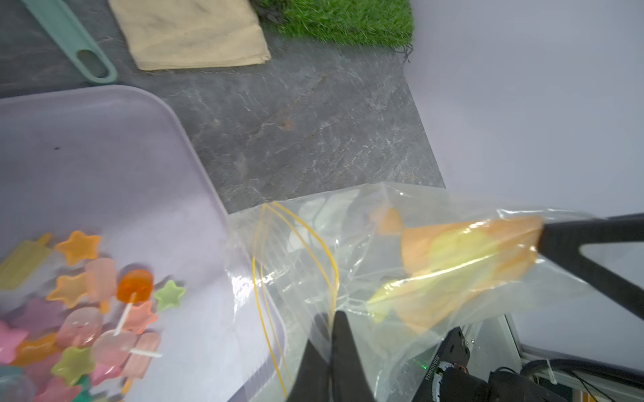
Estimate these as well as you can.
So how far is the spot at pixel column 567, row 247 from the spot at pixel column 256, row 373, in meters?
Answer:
Roughly 0.240 meters in a straight line.
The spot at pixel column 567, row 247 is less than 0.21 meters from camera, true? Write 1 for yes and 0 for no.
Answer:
1
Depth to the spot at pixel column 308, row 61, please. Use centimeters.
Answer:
Its depth is about 31.0 centimeters.
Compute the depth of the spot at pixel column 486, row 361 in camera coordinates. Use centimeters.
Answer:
45.2 centimeters or so.
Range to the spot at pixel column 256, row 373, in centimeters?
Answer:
Roughly 20.9 centimeters from the viewpoint.
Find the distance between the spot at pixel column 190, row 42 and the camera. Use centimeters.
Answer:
22.0 centimeters or so.
